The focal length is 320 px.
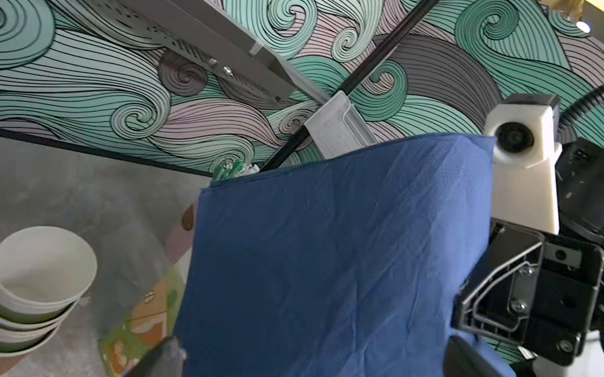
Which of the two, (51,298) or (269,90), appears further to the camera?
(269,90)

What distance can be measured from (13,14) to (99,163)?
0.288m

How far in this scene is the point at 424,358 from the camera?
15.3 cm

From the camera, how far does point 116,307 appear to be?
54.6 centimetres

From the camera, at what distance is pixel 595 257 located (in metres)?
0.187

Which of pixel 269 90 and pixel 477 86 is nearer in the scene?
pixel 269 90

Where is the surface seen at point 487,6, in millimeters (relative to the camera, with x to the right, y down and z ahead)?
(508, -465, 823)

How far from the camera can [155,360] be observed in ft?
0.272

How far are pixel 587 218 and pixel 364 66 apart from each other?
0.836 metres

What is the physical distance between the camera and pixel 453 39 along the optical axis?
2.834 ft

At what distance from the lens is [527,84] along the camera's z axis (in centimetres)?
76.2

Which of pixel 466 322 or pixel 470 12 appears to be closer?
pixel 466 322

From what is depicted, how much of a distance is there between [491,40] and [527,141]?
80.6cm

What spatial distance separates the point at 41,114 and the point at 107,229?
0.250 meters

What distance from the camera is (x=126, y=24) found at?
0.581 metres

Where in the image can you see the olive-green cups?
(27, 291)

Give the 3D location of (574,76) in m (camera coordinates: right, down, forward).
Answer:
(0.643, -0.248, 0.712)

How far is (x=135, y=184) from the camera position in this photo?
73.7 centimetres
